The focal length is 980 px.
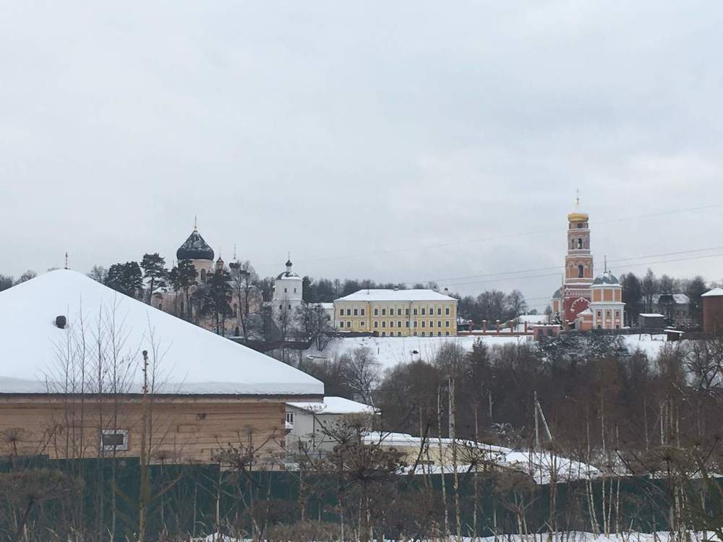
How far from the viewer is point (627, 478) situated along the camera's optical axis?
12.1 metres

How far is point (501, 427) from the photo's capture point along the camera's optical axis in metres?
26.8

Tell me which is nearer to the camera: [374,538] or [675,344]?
[374,538]

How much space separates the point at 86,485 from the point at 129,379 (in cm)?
256

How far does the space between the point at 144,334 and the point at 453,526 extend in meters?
5.15

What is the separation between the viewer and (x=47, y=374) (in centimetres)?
1205

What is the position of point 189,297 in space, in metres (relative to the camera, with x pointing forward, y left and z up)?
(78.38, 13.79, -2.11)

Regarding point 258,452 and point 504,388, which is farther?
point 504,388

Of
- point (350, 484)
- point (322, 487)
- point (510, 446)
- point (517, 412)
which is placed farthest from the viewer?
point (517, 412)

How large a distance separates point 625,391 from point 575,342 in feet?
95.4

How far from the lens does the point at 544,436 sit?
781 inches

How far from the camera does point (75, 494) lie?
7.62 meters

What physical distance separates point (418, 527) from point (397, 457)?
794mm

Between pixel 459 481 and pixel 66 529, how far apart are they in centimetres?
518

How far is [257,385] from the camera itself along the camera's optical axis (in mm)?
12844

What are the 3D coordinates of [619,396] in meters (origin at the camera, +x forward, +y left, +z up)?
(40.16, -10.59, -5.14)

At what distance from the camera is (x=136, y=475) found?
10.2 m

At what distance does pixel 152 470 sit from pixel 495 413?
108 feet

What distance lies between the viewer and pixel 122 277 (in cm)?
7250

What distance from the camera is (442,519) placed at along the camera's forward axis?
812 cm

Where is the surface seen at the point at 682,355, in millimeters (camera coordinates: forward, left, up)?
(50875, -16680, -4372)

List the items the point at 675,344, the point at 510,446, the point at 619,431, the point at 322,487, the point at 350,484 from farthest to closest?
1. the point at 675,344
2. the point at 619,431
3. the point at 510,446
4. the point at 322,487
5. the point at 350,484
